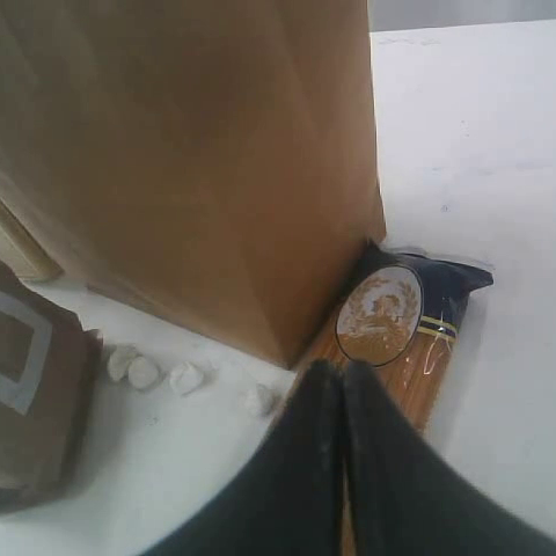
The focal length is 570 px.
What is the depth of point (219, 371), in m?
0.385
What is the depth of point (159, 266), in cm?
32.9
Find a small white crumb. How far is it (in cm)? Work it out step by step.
Location: (187, 377)
Edges: (171, 387), (199, 369)
Span in pixels = sqrt((199 - 171)^2 + (387 - 369)^2) = 33 px
Real span: about 2.1 cm
Depth = focal length * real span / span in pixels = 570 * 2.1 / 33 = 36.3 cm
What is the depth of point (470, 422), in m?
0.327
